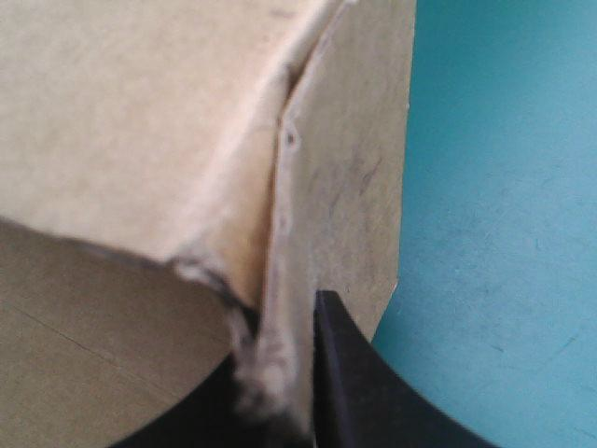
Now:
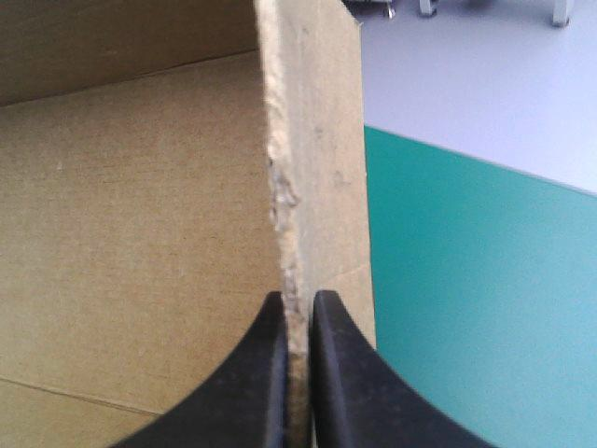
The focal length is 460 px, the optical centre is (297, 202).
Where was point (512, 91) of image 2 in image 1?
out of view
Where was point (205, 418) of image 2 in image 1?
on the gripper
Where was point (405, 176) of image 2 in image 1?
out of view
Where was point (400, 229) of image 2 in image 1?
out of view
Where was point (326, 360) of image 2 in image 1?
on the gripper
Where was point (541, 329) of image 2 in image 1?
out of view
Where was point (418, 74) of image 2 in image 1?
out of view
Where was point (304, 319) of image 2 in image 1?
moved
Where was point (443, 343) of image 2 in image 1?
[487, 35]
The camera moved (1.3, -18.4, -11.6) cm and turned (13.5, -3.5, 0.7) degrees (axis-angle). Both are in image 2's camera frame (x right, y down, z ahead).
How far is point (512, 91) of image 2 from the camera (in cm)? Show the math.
Match in image 1: out of view, so can't triangulate
Estimated depth ≈ 188.3 cm
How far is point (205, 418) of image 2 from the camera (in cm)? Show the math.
Match in image 1: it moves with the camera, so can't triangulate
Estimated depth ≈ 6.5 cm
